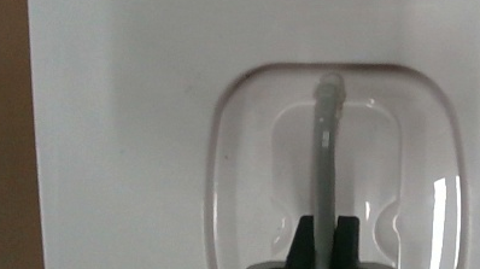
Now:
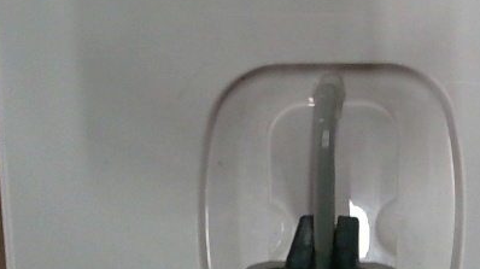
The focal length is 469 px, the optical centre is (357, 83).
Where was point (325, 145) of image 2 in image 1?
moved
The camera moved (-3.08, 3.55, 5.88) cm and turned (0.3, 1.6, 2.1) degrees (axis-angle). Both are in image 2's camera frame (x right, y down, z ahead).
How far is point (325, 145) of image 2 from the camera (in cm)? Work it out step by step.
Match in image 1: it moved, so can't triangulate
Estimated depth: about 18.6 cm
